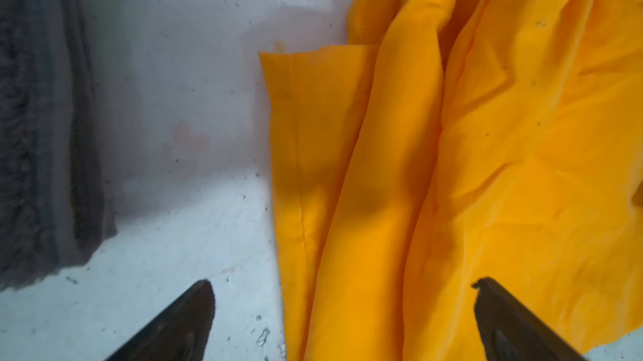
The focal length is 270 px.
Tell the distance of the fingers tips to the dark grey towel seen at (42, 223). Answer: 9.6 cm
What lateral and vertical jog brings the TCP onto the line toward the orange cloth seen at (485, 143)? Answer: 6.0 cm right and 3.7 cm up
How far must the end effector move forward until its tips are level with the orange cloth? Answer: 4.0 cm
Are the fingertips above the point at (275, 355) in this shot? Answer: yes
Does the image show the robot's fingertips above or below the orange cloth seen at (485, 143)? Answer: below
